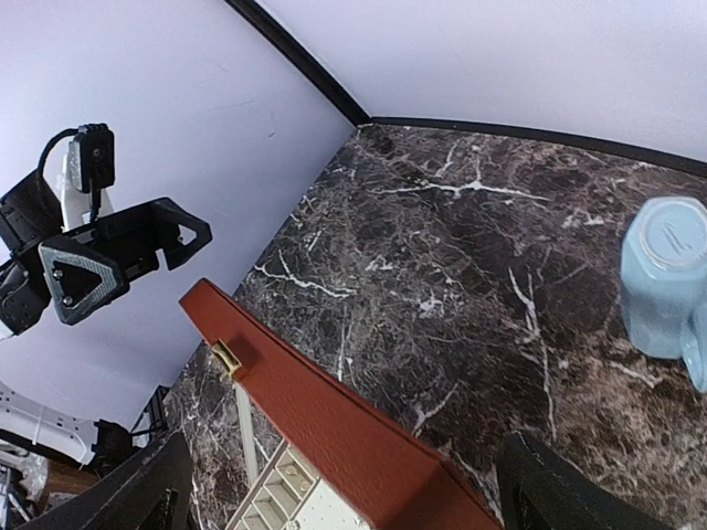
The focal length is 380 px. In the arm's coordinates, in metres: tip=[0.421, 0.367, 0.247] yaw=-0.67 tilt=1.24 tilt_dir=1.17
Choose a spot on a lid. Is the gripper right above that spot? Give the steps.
Lid: pixel (666, 229)
Where the gripper would land: (377, 465)
Gap right in the image ~ 0.143 m
Gap up in the image ~ 0.100 m
Image right, in the arm's axes = (cos(yaw), sin(yaw)) = (cos(-0.67), sin(-0.67)) = (0.784, -0.621)
Image up, in the arm's axes = (-sin(yaw), cos(yaw)) = (0.621, 0.784)
Move = gap right * image right + gap up * image up = 0.143 * (0.784, -0.621) + 0.100 * (0.621, 0.784) = (0.174, -0.010) m
New position = tip + move = (0.421, 0.367) + (0.174, -0.010) = (0.595, 0.357) m
Length of the move = sqrt(0.174**2 + (-0.010)**2) = 0.174 m
Lined up (within 0.02 m)? 0.174 >= 0.02, so no
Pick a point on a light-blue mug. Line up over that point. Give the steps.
Light-blue mug: pixel (664, 251)
Where the gripper would land: (377, 465)
Gap right in the image ~ 0.133 m
Gap up in the image ~ 0.089 m
Image right, in the arm's axes = (cos(yaw), sin(yaw)) = (cos(-0.67), sin(-0.67)) = (0.784, -0.621)
Image up, in the arm's axes = (-sin(yaw), cos(yaw)) = (0.621, 0.784)
Move = gap right * image right + gap up * image up = 0.133 * (0.784, -0.621) + 0.089 * (0.621, 0.784) = (0.160, -0.013) m
New position = tip + move = (0.421, 0.367) + (0.160, -0.013) = (0.581, 0.354) m
Length of the move = sqrt(0.160**2 + (-0.013)**2) = 0.161 m
Lined up before the move (within 0.02 m)? 0.161 >= 0.02, so no
